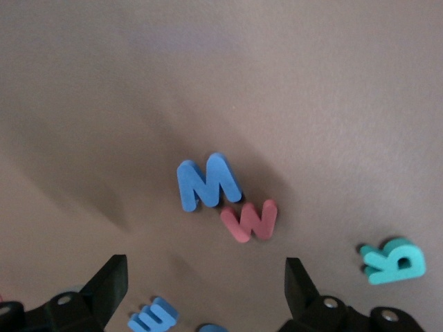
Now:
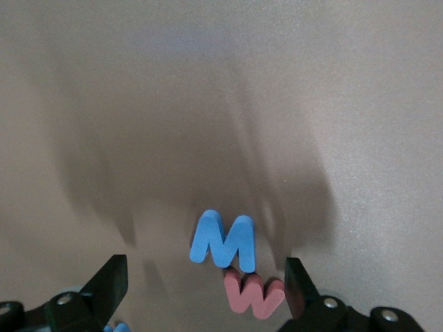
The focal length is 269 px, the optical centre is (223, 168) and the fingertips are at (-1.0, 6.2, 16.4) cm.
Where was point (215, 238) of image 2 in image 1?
[197, 182]
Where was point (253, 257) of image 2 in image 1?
[235, 185]
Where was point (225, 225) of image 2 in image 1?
[201, 168]
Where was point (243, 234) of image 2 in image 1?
[219, 168]
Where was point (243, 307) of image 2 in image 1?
[246, 235]
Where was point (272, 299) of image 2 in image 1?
[267, 216]
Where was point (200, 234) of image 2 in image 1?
[183, 184]
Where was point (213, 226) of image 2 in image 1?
[191, 172]
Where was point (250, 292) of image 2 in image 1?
[247, 219]
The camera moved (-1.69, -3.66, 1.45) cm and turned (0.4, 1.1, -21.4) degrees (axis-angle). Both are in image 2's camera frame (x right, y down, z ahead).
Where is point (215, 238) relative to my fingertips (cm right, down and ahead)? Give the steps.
In image 1: (197, 182)
Lens distortion: small
With the camera's turn undone = (197, 182) rotated by (-0.4, -1.1, 21.4) degrees = (188, 172)
Shift in y = 172 - 238 = -66 px
Pixels from centre = 172 - 168 = 4 px
Depth = (focal length * move down - pixels from centre * move ahead) / shift = (269 * (-3.66) - 4 * 1.45) / (-66) = (-984.54 - 5.8) / (-66) = -990.34 / (-66) = 15.0 cm
Right of the camera = (x - centre x) * depth / focal length = (215 - 223) * 15.0 / 269 = -0.4 cm
Down from the camera = (y - centre y) * depth / focal length = (238 - 168) * 15.0 / 269 = 3.9 cm
Offset = (right, down, depth) - fingertips = (-0.4, 3.9, 15.0) - (-1.0, 6.2, 16.4) = (0.6, -2.3, -1.4) cm
Between the fingers? no
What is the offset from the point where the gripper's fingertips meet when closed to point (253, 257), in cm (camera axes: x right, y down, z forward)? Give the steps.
In image 1: (235, 185)
Lens distortion: small
With the camera's turn undone = (235, 185) rotated by (-0.4, -1.1, 21.4) degrees = (223, 189)
Shift in y = 189 - 257 = -68 px
Pixels from centre = 189 - 168 = 21 px
Depth = (focal length * move down - pixels from centre * move ahead) / shift = (269 * (-3.66) - 21 * 1.45) / (-68) = (-984.54 - 30.45) / (-68) = -1014.99 / (-68) = 14.9 cm
Right of the camera = (x - centre x) * depth / focal length = (253 - 223) * 14.9 / 269 = 1.7 cm
Down from the camera = (y - centre y) * depth / focal length = (257 - 168) * 14.9 / 269 = 4.9 cm
Offset = (right, down, depth) - fingertips = (1.7, 4.9, 14.9) - (-1.0, 6.2, 16.4) = (2.7, -1.3, -1.5) cm
Between the fingers? maybe
